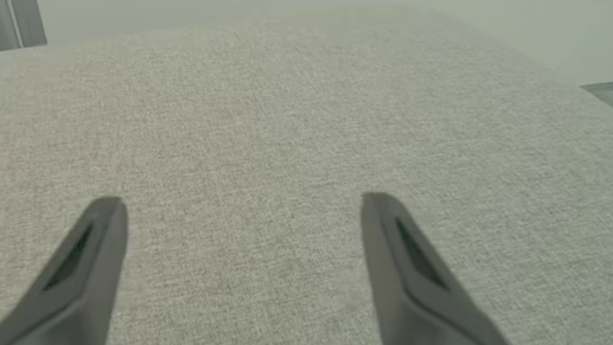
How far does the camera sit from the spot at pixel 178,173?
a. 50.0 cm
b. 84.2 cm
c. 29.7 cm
c.
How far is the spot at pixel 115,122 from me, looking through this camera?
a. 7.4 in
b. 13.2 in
b.
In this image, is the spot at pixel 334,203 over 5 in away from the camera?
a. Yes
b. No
a.
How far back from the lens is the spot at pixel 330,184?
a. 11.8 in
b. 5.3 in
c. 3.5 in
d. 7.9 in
a.
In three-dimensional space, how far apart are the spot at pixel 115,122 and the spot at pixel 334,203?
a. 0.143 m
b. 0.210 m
a.
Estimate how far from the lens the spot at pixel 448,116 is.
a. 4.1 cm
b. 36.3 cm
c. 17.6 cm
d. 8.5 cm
b.
